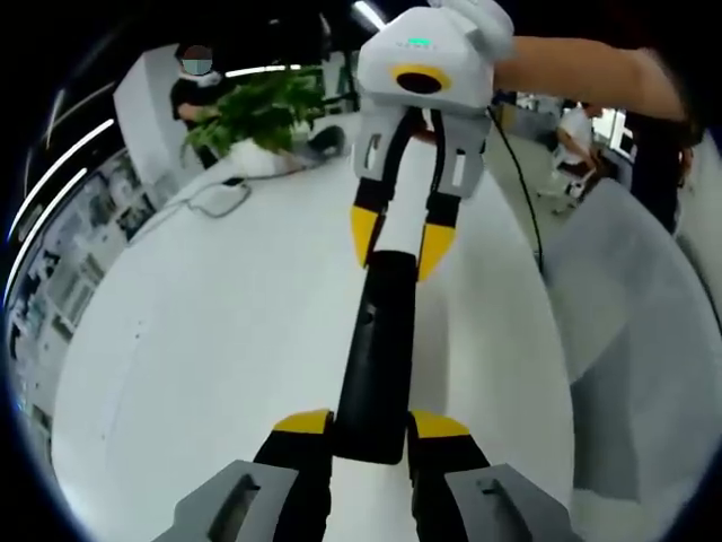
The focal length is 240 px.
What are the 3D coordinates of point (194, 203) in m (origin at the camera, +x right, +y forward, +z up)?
(-0.564, 0.561, 0.278)

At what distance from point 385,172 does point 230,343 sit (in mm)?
241

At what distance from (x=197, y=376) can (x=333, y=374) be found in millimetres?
169

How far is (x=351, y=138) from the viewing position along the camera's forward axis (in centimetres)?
72.0

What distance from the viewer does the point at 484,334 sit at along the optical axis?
8.57 inches

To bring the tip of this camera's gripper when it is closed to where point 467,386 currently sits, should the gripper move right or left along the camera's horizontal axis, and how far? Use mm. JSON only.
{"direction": "right", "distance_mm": 86}

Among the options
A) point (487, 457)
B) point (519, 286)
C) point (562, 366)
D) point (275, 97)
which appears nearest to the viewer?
point (487, 457)

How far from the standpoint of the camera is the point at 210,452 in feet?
0.51

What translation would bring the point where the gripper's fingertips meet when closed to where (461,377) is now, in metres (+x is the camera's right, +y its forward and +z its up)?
(0.082, 0.070, -0.026)

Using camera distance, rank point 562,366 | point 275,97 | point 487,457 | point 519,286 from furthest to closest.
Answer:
point 275,97 > point 519,286 > point 562,366 > point 487,457

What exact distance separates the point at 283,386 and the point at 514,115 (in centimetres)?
514.0

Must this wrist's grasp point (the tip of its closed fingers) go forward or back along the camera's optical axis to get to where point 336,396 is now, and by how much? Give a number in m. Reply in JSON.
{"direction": "forward", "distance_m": 0.071}

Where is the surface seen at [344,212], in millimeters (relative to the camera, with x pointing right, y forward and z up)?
(-47, 378, 130)

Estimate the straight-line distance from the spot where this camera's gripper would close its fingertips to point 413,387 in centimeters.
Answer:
8.7

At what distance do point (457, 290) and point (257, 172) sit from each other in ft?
2.01

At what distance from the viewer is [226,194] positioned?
1.758 feet

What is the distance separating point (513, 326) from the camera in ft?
0.71

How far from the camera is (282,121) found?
1.388ft

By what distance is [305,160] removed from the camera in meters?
0.52

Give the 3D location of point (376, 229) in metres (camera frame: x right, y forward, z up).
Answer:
(0.002, 0.172, 0.046)

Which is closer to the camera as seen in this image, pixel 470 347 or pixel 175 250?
pixel 470 347

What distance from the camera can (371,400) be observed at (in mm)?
109

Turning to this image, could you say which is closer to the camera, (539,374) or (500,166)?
(539,374)

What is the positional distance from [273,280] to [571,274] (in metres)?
0.40

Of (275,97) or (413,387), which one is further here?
(275,97)

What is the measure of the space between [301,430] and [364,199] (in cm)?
14.7

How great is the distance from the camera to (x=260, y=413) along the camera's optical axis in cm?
18.6
